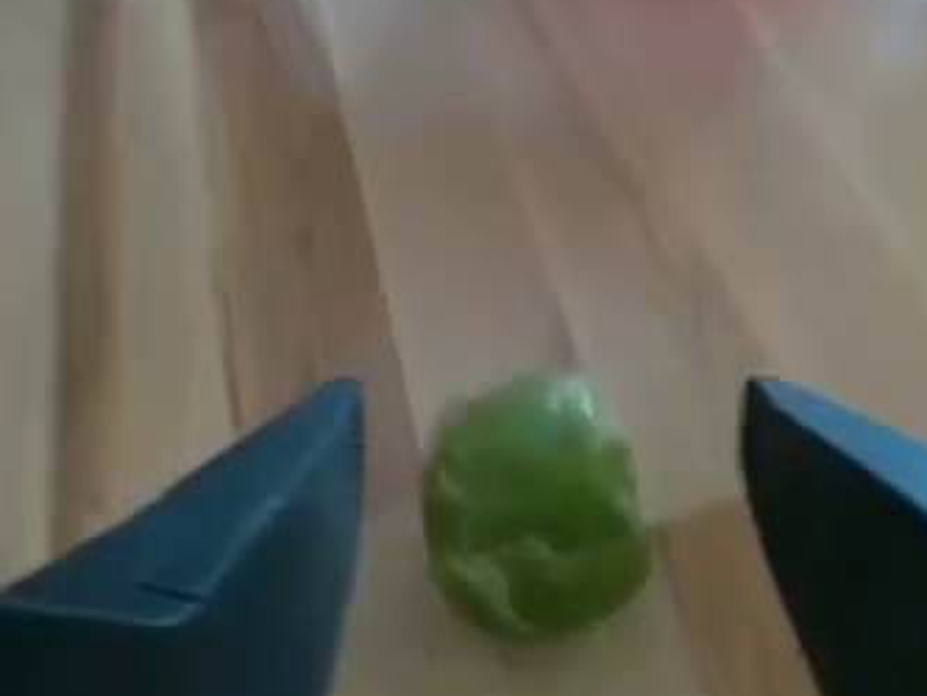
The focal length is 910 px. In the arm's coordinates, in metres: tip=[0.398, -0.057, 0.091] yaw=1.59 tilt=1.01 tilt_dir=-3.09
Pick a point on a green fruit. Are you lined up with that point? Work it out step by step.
Green fruit: at (530, 508)
Going straight down, the gripper lands at: (564, 586)
Offset right in the picture ≈ -0.005 m
Offset up in the picture ≈ 0.012 m
Picture right, in the arm's axes = (cos(yaw), sin(yaw)) = (cos(1.59), sin(1.59)) = (-0.019, 1.000)
Picture up, in the arm's axes = (-sin(yaw), cos(yaw)) = (-1.000, -0.019)
Move = offset right × picture right + offset up × picture up = -0.005 × (-0.019, 1.000) + 0.012 × (-1.000, -0.019) = (-0.012, -0.005) m
New position = tip + move = (0.398, -0.057) + (-0.012, -0.005) = (0.386, -0.062) m
Distance to move = √((-0.012)² + (-0.005)²) = 0.013 m
Lined up (within 0.02 m)? 0.013 < 0.02, so yes
